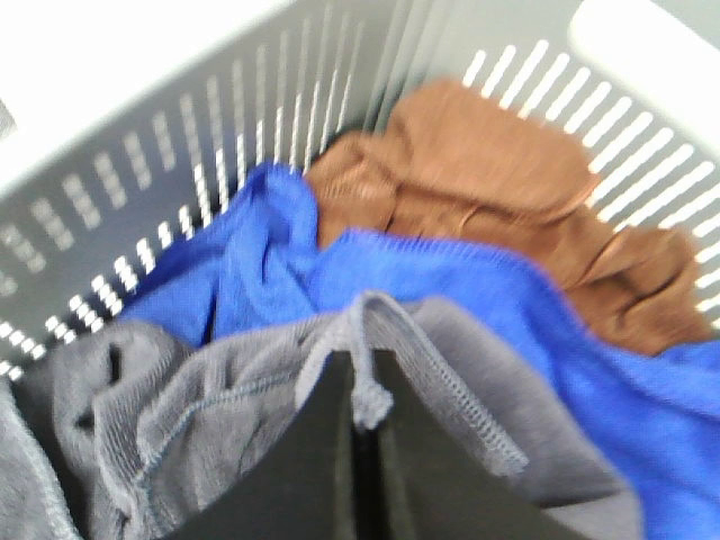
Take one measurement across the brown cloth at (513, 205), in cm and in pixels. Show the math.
Physical size ≈ 17.5 cm
Endpoints: (333, 145), (695, 266)
Apparent size = √((695 − 333)² + (266 − 145)²) = 382 px
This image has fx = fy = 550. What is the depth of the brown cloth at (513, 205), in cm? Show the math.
Distance = focal length × physical size ÷ apparent size = 550 × 17.5 ÷ 382 = 25.2 cm
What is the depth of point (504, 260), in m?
0.251
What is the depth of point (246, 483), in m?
0.071
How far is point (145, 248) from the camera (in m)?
0.216
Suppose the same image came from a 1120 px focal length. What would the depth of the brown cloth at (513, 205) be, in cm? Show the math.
Distance = focal length × physical size ÷ apparent size = 1120 × 17.5 ÷ 382 = 51.3 cm
